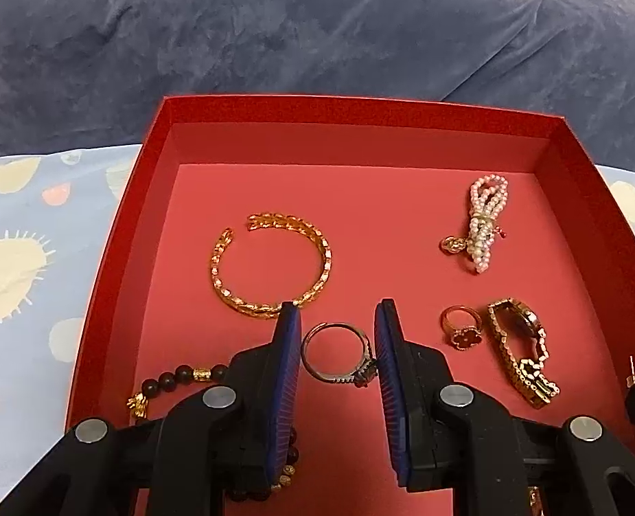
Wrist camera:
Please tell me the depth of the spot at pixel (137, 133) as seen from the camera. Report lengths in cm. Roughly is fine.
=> 67 cm
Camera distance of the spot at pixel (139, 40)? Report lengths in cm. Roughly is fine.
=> 56 cm
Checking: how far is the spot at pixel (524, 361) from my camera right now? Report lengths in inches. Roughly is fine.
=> 7 in
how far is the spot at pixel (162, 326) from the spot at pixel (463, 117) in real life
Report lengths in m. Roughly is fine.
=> 0.20 m
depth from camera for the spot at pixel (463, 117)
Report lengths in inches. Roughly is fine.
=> 9 in
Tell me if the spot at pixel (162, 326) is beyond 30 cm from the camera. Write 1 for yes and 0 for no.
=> 0
